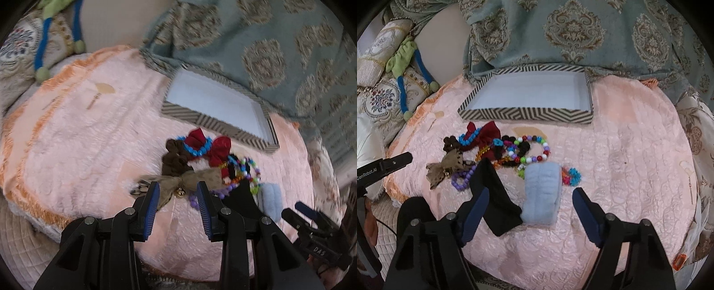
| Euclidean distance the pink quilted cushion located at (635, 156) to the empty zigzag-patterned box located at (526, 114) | 9.0 inches. |
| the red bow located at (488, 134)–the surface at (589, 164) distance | 7.5 inches. |
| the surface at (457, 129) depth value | 12.6 inches. |
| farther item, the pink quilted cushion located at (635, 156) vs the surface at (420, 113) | The surface at (420, 113). |
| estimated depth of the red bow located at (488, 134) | 10.0 inches. |
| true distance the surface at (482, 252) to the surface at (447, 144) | 8.6 inches. |
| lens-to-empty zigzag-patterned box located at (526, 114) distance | 10.8 inches. |
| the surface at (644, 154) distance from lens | 7.4 inches. |
